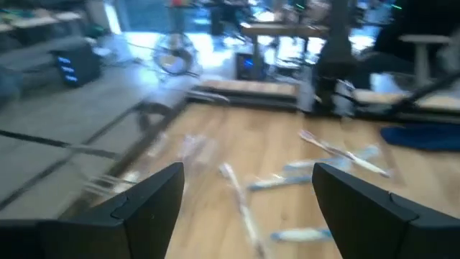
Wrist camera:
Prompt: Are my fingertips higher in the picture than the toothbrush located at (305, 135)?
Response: No.

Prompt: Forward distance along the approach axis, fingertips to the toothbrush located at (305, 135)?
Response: 38.7 centimeters in the pointing direction.

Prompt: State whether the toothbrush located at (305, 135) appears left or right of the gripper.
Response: From what I can see, right.

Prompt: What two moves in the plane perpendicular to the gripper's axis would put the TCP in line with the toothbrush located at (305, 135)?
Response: It's 15.4 centimeters to the right and 12.9 centimeters down.

